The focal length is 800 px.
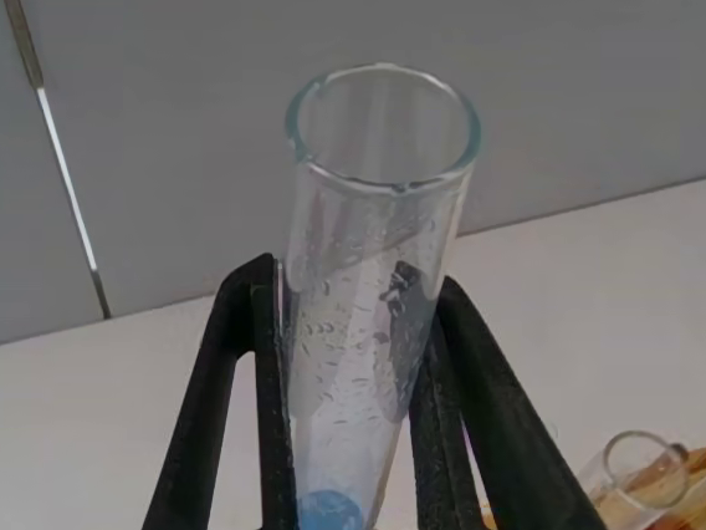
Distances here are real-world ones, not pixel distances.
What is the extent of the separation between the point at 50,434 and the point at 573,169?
31.0cm

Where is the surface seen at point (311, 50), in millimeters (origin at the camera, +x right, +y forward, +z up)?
(-18, 327, 86)

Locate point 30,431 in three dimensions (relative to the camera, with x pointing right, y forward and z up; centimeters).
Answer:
(-15.7, 37.2, -8.0)

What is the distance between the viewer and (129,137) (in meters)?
0.328

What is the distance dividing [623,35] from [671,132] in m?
0.099

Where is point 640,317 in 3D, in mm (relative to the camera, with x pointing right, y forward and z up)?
(153, 445, -29)

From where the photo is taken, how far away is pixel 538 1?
13.84 inches

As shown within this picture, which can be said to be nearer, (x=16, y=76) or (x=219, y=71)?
(x=16, y=76)

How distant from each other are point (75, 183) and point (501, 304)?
0.232 metres

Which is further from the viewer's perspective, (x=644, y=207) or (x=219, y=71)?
(x=644, y=207)

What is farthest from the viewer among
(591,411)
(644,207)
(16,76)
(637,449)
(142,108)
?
(644,207)

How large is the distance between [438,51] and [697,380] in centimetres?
21.6

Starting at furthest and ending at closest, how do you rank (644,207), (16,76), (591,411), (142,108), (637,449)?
(644,207), (591,411), (142,108), (16,76), (637,449)

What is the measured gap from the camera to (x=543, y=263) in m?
0.464

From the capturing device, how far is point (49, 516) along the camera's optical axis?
0.347 metres

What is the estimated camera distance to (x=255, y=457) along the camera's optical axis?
37.2 cm

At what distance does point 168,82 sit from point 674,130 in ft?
0.947

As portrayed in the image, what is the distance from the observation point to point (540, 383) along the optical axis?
414 mm

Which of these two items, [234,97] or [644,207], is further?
[644,207]

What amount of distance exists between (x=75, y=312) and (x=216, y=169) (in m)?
0.115

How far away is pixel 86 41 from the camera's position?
0.942 ft

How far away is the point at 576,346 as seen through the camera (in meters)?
0.430

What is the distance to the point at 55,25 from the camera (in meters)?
0.278
